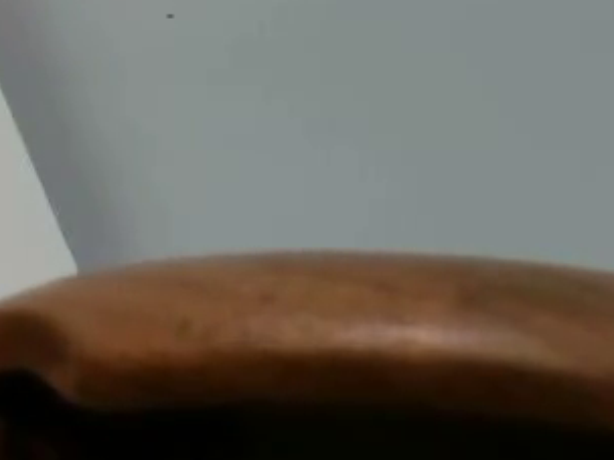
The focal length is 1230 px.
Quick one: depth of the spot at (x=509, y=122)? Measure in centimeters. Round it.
52 centimeters
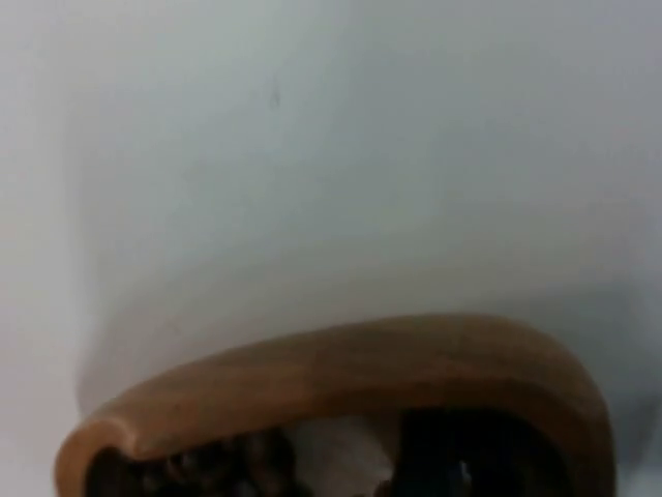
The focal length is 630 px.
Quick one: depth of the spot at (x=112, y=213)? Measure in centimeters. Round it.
11 centimeters
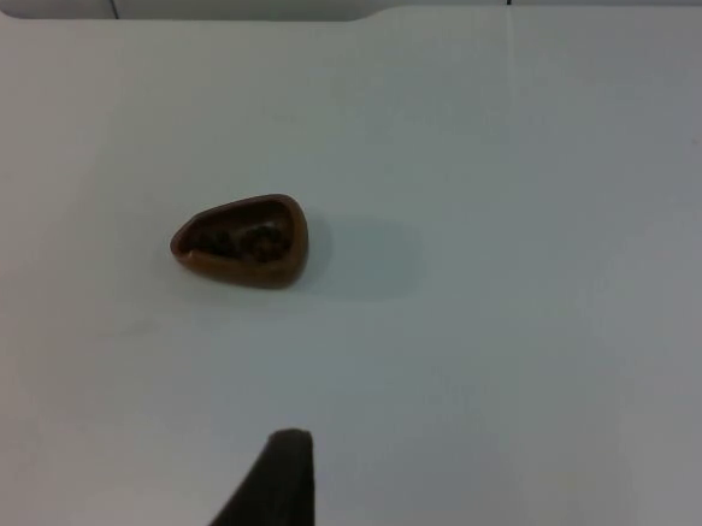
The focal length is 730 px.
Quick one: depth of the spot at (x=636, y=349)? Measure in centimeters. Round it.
46 centimeters
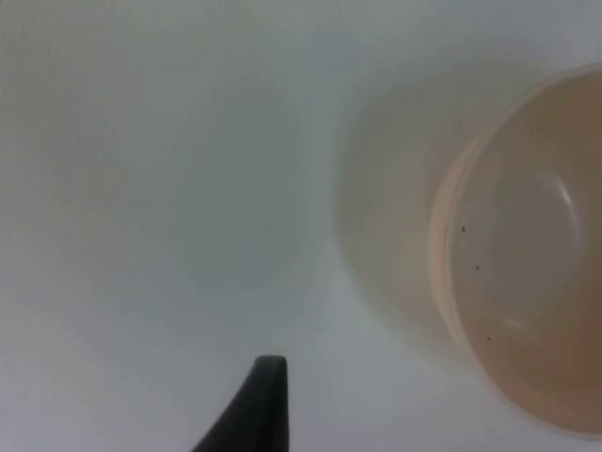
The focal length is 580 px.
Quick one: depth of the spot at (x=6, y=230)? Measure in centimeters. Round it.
24 centimeters
